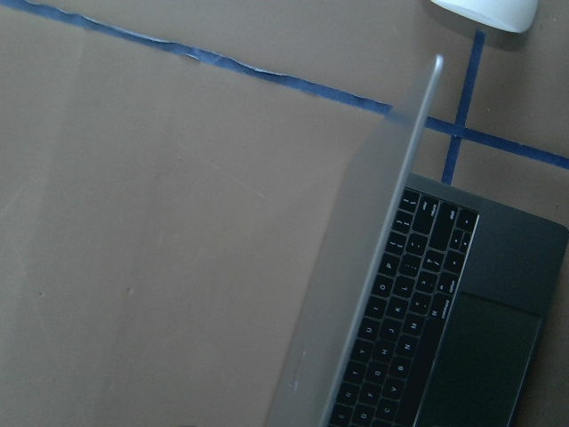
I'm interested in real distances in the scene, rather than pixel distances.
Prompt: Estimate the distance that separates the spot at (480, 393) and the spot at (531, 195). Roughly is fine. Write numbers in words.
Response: Eighteen centimetres.

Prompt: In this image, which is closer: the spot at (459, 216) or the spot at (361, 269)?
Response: The spot at (361, 269).

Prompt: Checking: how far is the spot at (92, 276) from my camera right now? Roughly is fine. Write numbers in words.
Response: Thirty-two centimetres.

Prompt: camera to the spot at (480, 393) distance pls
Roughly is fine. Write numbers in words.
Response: Thirty-four centimetres.

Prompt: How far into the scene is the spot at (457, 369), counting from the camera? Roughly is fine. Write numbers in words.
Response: Thirty-four centimetres.

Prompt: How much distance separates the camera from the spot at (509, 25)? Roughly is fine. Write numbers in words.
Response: Thirty-five centimetres.

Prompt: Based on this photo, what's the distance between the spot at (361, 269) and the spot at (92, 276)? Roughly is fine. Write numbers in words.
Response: Twenty-three centimetres.

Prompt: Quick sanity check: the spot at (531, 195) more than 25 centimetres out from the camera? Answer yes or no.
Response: Yes.

